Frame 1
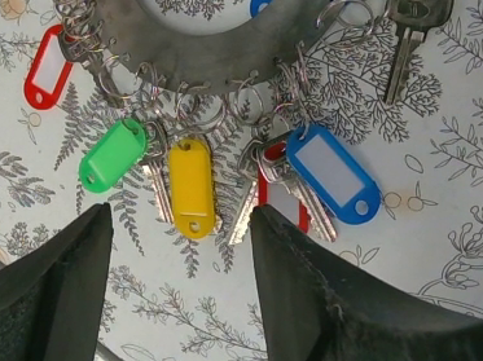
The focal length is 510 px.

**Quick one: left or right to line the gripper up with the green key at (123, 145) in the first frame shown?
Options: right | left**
left

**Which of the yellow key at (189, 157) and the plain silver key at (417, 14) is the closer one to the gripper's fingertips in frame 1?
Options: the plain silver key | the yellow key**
the yellow key

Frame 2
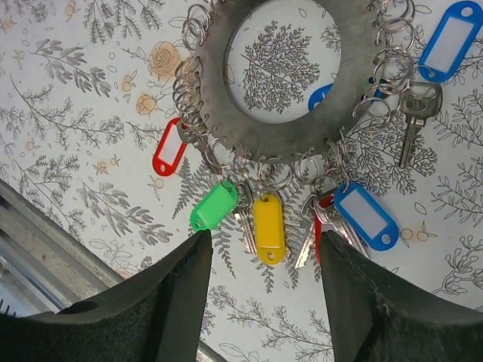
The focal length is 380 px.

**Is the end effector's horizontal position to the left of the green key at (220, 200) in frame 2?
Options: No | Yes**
No

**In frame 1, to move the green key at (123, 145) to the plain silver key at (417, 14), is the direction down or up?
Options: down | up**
up

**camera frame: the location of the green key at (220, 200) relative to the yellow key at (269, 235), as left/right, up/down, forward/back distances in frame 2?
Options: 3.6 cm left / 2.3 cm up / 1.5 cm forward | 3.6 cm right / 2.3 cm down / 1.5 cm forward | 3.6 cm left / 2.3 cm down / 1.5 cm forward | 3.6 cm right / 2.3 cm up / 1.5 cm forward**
3.6 cm left / 2.3 cm up / 1.5 cm forward

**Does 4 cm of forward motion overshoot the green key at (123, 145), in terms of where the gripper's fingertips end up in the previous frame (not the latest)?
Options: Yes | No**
No

